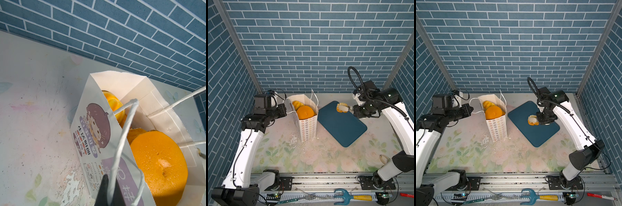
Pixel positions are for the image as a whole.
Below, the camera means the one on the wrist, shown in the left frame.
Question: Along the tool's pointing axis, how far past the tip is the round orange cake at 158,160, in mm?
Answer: 56 millimetres forward.

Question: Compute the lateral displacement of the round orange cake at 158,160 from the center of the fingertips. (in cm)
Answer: 7.2 centimetres to the right, more or less.

